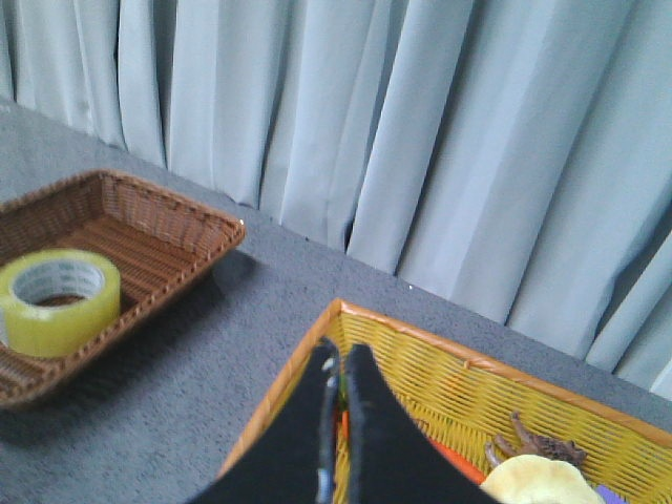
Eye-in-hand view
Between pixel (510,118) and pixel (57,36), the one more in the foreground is pixel (510,118).
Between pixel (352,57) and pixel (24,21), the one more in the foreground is pixel (352,57).
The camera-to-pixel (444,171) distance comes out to 66 cm.
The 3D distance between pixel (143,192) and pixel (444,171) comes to 39 cm.
